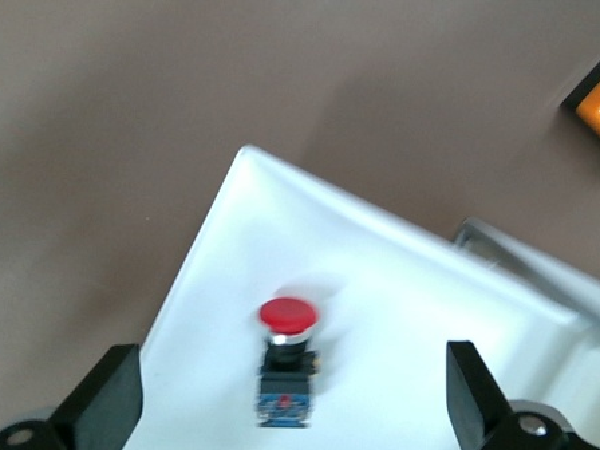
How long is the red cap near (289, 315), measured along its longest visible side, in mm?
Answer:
37 mm
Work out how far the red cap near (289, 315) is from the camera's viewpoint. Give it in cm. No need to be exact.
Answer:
34 cm
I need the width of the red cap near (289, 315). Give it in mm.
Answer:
25 mm
